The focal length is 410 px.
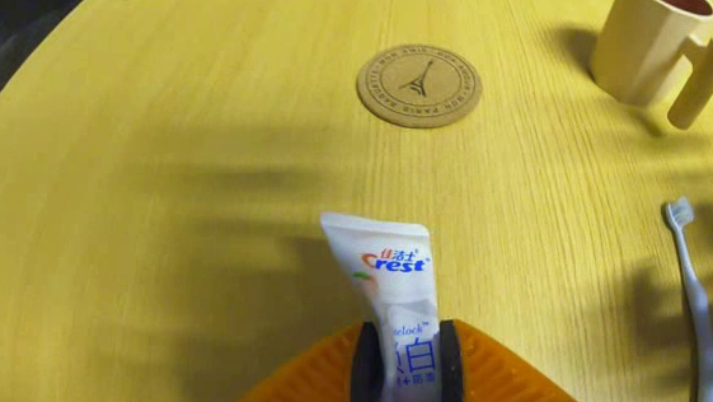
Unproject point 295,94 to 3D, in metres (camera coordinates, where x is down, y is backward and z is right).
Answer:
(-0.088, -0.290, -0.047)

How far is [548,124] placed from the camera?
0.263 meters

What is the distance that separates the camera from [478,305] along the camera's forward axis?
20.5 cm

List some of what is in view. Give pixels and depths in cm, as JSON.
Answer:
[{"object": "white toothpaste tube", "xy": [400, 321], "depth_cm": 13.0}, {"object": "cup", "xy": [658, 43], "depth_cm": 20.0}, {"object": "round cork coaster", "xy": [420, 85], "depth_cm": 28.7}, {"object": "toothbrush", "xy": [695, 308], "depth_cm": 17.8}, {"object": "wooden desktop", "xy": [173, 194], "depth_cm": 25.1}]

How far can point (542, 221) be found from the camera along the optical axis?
8.93 inches

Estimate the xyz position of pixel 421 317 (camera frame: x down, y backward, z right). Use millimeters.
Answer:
(45, -133, 21)

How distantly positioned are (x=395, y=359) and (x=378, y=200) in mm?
134

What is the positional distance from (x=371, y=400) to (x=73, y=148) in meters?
0.314

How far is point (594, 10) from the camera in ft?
1.091

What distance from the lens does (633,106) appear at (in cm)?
26.5

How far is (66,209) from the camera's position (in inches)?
9.76

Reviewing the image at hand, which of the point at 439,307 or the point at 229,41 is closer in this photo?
the point at 439,307

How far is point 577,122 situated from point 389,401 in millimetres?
254

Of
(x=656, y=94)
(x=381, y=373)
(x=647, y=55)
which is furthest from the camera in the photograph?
(x=656, y=94)

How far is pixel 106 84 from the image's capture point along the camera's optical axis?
12.23 inches

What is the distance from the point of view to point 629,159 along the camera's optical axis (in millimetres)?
243

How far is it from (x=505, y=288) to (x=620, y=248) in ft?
0.270

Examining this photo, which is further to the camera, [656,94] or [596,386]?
[656,94]
